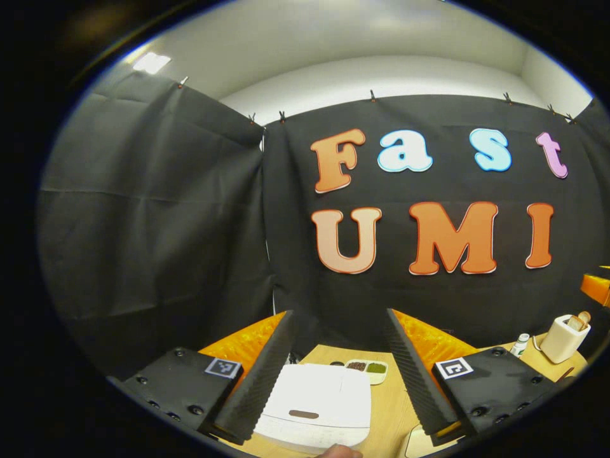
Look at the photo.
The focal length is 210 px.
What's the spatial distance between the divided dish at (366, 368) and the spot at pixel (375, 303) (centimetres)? 31.6
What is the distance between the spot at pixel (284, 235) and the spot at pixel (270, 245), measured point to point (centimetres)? 12.2
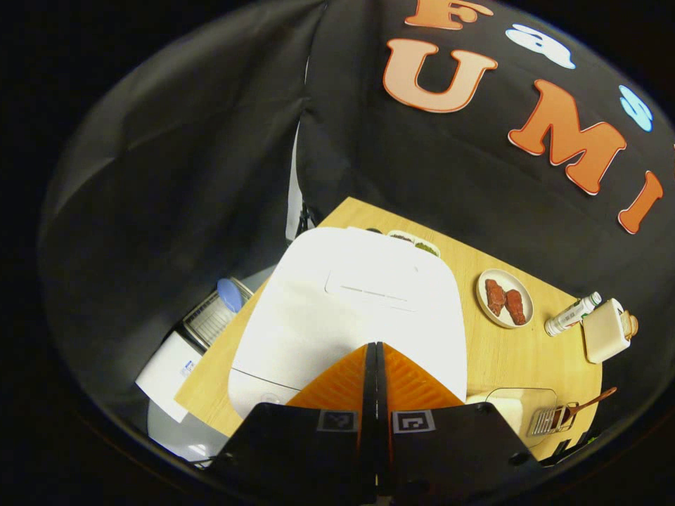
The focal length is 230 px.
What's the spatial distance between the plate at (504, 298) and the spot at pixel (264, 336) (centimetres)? 56.0
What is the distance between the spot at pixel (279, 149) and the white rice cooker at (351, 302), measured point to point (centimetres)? 83.5
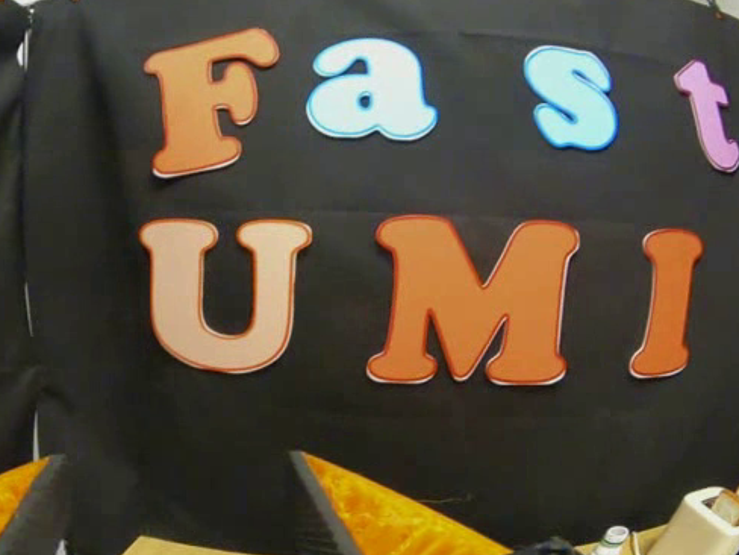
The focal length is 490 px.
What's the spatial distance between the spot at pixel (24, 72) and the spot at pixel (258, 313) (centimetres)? 91.9
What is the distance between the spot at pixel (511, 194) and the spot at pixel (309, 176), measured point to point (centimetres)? 35.5
